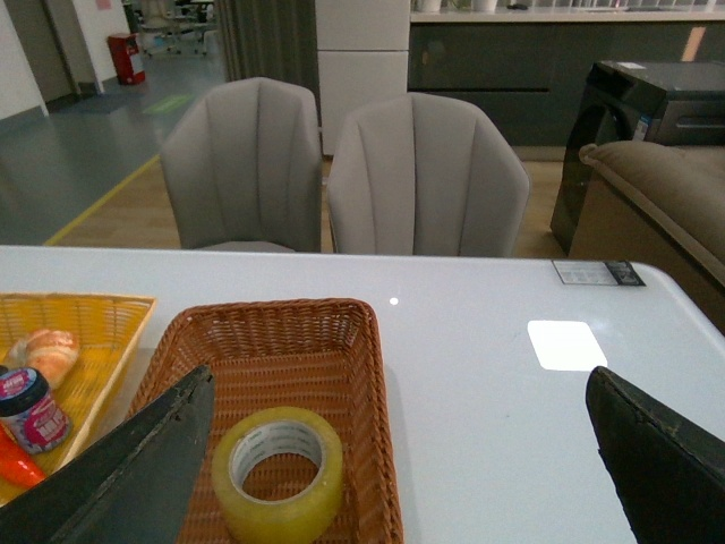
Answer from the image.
Which is at less depth: the spot at pixel [455, 407] or the spot at pixel [373, 210]?
The spot at pixel [455, 407].
distance from the spot at pixel [407, 311] to the spot at pixel [455, 407]? A rough figure will do.
179 mm.
Which is further into the scene, the spot at pixel [228, 518] or the spot at pixel [495, 347]?
The spot at pixel [495, 347].
Who's closer to the camera, the spot at pixel [407, 311] or the spot at pixel [361, 220]?
The spot at pixel [407, 311].
Estimate the true distance between the spot at pixel [373, 210] and the spot at pixel [228, 518]. A rough figure will do.
791 mm.
